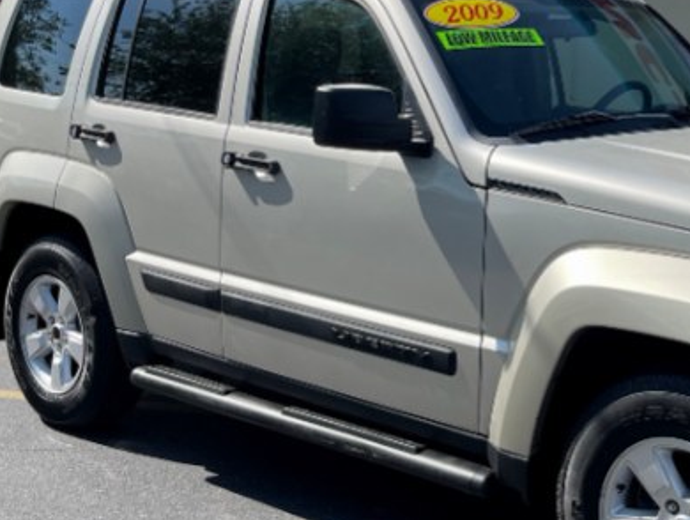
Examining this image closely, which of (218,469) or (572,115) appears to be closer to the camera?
(572,115)

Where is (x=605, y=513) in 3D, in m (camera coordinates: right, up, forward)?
(0.75, -0.73, 3.51)

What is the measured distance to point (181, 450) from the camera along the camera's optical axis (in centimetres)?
542

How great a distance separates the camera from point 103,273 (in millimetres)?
5106

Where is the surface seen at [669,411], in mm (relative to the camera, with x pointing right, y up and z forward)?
(890, -418, 3292)

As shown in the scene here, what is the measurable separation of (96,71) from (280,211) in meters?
1.34

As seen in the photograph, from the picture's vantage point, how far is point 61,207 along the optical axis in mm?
5251

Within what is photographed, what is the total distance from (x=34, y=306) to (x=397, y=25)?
92.4 inches

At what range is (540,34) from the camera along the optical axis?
4.31 metres

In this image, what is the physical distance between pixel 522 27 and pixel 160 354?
197cm

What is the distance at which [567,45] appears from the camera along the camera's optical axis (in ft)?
14.3

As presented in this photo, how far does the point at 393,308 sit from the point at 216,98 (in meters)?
1.21

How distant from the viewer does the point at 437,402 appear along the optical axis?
393 cm

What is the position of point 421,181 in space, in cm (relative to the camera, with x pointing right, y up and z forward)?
(25, 25, 389)

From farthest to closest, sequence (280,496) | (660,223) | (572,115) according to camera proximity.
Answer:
(280,496), (572,115), (660,223)

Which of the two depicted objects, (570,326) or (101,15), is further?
(101,15)

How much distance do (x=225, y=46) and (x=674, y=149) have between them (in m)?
1.81

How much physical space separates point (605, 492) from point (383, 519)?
130 cm

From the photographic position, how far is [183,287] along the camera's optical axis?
4.77m

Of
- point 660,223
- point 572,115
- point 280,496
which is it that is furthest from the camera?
point 280,496

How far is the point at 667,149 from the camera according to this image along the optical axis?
12.6 ft

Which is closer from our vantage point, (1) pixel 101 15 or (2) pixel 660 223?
(2) pixel 660 223

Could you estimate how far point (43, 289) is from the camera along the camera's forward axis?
218 inches
